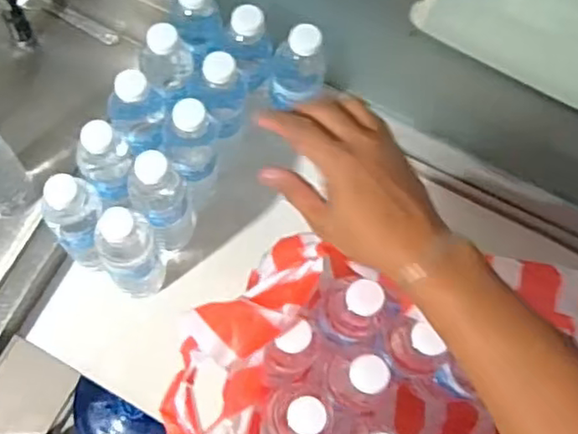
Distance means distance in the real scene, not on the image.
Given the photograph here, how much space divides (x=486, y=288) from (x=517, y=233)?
1.488 ft

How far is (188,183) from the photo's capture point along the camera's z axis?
2.274 feet

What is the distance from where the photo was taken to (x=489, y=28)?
1.961 feet

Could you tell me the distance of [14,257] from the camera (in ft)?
2.312

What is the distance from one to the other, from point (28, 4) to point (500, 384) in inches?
27.83

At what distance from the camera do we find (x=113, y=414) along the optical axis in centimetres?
111.1

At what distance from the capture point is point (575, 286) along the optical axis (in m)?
0.573

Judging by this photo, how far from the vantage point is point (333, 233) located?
47.6cm

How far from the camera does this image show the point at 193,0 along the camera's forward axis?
25.74 inches

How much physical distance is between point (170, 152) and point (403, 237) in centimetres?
30.8

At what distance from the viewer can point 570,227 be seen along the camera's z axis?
31.24 inches

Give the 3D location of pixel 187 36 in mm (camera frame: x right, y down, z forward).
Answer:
(-113, -195, 678)

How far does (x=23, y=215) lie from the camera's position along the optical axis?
0.713 metres

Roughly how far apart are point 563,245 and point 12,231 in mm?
662

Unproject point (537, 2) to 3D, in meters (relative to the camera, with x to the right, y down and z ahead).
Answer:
(0.196, -0.173, 0.548)

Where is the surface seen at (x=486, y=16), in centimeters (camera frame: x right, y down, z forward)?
(16.8, -17.5, 58.7)

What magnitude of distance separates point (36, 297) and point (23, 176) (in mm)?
142
